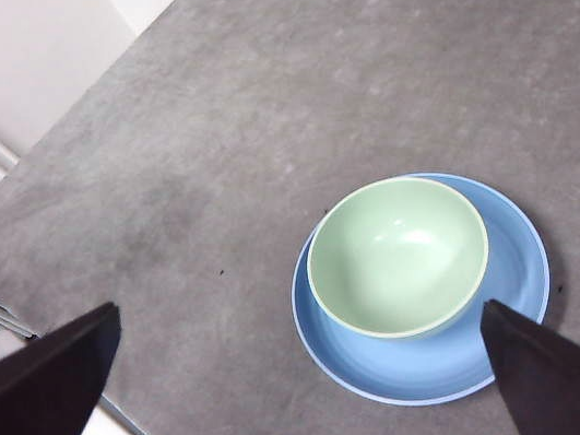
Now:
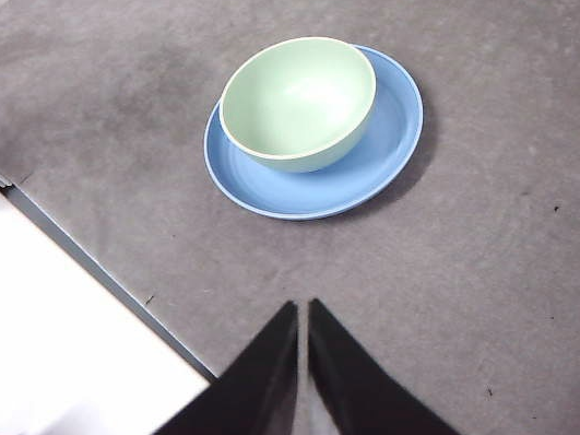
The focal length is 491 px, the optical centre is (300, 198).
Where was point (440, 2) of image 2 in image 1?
[411, 94]
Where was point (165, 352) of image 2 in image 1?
out of view
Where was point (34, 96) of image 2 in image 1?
[52, 246]
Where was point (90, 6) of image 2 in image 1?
[96, 150]
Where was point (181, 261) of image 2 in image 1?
[198, 398]
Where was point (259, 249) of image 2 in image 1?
[272, 375]
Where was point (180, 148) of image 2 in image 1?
[187, 277]
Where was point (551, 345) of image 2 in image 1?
out of view
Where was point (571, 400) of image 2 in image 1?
out of view
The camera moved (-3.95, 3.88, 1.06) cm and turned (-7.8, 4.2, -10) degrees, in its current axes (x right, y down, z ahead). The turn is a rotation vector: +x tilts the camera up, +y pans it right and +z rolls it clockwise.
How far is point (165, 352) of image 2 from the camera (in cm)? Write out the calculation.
Match in image 1: out of view, so can't triangulate
Depth ≈ 37.9 cm
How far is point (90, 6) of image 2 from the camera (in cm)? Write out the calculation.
Match in image 1: (96, 150)
Lens distortion: small
Corrected for the turn = (96, 150) rotated by (7.8, -4.2, 10) degrees = (64, 38)
Shift in y = 38 - 6 = 32 px
Pixels from centre = 38 - 198 = -160 px
Depth = (focal length × move down - pixels from centre × move ahead) / shift = (491 × 3.88 - (-160) × 1.06) / 32 = (1905.08 - (-169.6)) / 32 = 2074.68 / 32 = 64.8 cm
